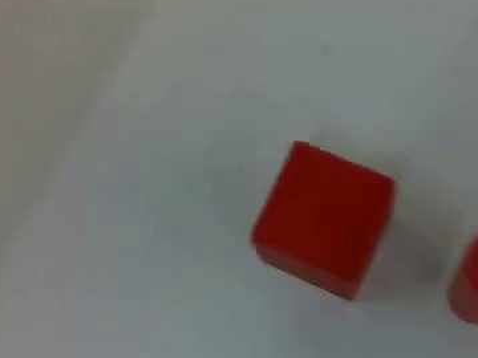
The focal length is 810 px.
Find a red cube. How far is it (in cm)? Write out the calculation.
Location: (325, 215)
Edges: (298, 276), (348, 162)
Size in the image = √((348 - 298)² + (276 - 162)²) = 124 px
Physical size ≈ 5.6 cm
Distance from the camera = focal length · physical size / size in the image = 810 · 5.6 / 124 = 36.6 cm
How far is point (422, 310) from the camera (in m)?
0.379
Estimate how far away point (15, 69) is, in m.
0.423
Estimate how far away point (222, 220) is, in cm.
39.6
